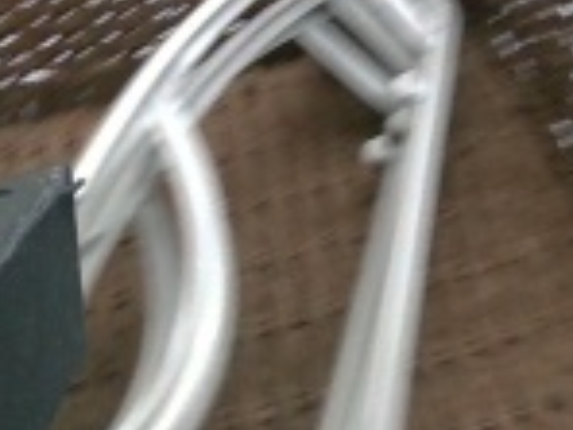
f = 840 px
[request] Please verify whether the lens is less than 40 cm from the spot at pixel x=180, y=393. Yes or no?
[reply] yes
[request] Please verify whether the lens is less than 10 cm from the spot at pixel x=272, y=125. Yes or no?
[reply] no
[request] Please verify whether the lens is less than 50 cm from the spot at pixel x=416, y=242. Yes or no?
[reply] yes
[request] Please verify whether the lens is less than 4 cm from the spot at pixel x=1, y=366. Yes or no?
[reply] no
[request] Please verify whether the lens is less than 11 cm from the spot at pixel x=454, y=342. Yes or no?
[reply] no
